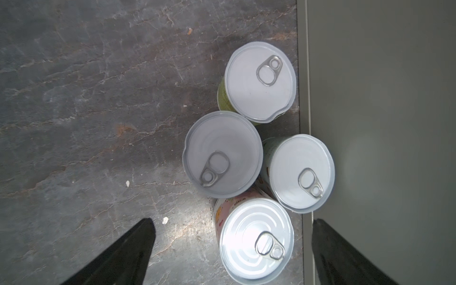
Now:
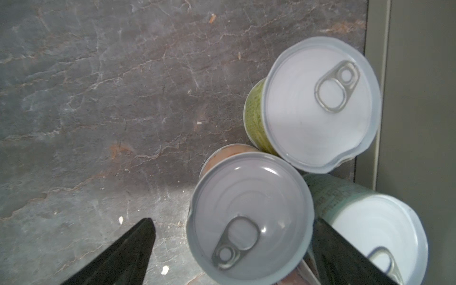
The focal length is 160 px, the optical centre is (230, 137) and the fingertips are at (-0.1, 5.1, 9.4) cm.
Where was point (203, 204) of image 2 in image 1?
[192, 146]
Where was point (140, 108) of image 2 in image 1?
[139, 97]
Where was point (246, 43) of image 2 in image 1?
[215, 48]
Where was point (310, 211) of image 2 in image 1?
[260, 146]
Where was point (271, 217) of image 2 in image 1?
[236, 151]
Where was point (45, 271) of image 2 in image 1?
[65, 230]
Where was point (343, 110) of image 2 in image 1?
[275, 84]
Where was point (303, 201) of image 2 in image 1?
[255, 139]
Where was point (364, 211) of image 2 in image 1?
[293, 146]
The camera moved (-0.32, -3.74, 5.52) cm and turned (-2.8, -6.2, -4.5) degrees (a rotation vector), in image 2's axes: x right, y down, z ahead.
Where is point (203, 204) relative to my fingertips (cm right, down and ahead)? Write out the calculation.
In image 1: (192, 146)
Lens distortion: small
With the camera's turn undone = (192, 146) rotated by (2.8, 6.2, 4.5) degrees = (210, 136)
Parallax in y = 136 - 204 = -68 px
Pixels from centre = 136 - 137 = -1 px
Depth = (focal length * move down - pixels from centre * move ahead) / parallax = (160 * (-3.74) - (-1) * 5.52) / (-68) = (-598.4 - (-5.52)) / (-68) = -592.88 / (-68) = 8.7 cm
Right of the camera ~ -1.5 cm
Down from the camera ~ 3.4 cm
Offset = (right, down, depth) - fingertips = (-1.5, 3.4, 8.7) - (-0.1, 5.1, 9.4) = (-1.4, -1.7, -0.7) cm
Between the fingers? no
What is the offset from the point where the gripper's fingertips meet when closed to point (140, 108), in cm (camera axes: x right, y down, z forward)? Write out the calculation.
In image 1: (139, 97)
Lens distortion: small
With the camera's turn undone = (139, 97) rotated by (2.8, 6.2, 4.5) degrees = (163, 85)
Parallax in x = 163 - 140 = 23 px
Pixels from centre = 163 - 230 = -67 px
Depth = (focal length * move right - pixels from centre * move ahead) / parallax = (160 * (-0.32) - (-67) * 5.52) / 23 = (-51.2 - (-369.84)) / 23 = 318.64 / 23 = 13.9 cm
Right of the camera ~ -7.9 cm
Down from the camera ~ -2.3 cm
Offset = (right, down, depth) - fingertips = (-7.9, -2.3, 13.9) - (-0.1, 5.1, 9.4) = (-7.8, -7.4, 4.5) cm
Between the fingers? no
